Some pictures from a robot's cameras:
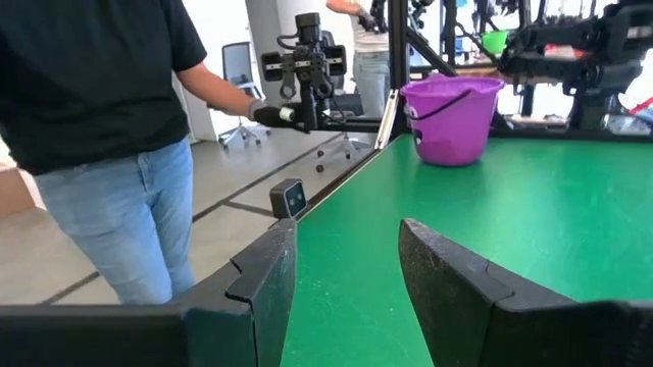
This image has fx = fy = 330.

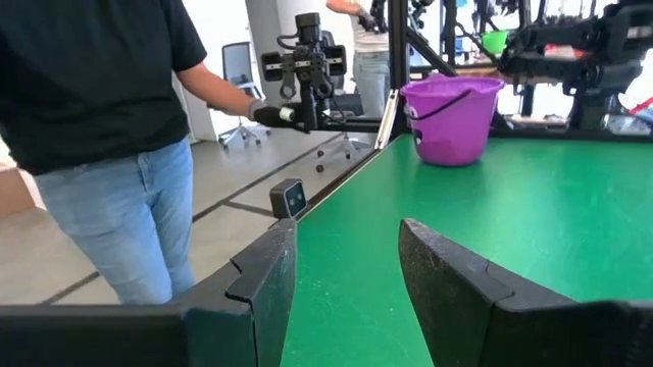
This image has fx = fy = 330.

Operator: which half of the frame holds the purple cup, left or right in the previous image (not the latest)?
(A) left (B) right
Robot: B
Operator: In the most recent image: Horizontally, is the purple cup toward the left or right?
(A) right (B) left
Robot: A
